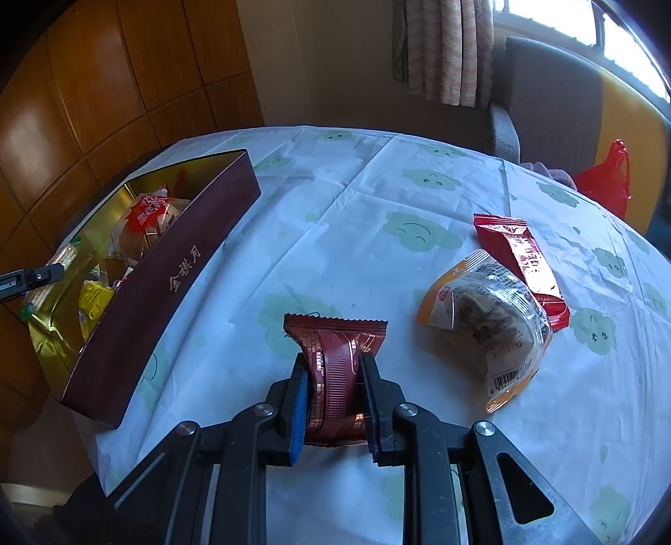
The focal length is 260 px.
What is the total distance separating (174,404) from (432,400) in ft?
0.492

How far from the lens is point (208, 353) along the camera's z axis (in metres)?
0.147

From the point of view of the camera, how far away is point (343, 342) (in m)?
0.117

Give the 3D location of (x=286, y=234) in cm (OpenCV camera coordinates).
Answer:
(-4.0, -4.8, 21.0)

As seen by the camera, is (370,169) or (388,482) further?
(370,169)

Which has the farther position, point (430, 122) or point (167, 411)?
point (430, 122)

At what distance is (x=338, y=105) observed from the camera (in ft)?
3.838

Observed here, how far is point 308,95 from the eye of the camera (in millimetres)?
1197

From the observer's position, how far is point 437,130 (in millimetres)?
1010

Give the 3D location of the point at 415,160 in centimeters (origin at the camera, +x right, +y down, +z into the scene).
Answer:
(10.4, -16.7, 28.4)

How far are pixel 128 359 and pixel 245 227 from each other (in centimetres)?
15.4

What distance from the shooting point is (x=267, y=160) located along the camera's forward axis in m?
0.327

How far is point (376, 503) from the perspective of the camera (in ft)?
0.300

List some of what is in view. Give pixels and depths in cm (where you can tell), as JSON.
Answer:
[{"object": "clear bagged pastry", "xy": [490, 318]}, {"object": "red bag", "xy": [608, 175]}, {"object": "red wrapper", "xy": [524, 260], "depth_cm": 15.7}, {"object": "dark red wrapped snack", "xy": [335, 348], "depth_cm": 11.3}]

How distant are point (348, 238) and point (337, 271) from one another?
1.43 inches

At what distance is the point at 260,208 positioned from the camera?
24.2 centimetres

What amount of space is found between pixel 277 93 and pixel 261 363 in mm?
1770

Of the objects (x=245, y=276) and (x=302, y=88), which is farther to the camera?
(x=302, y=88)
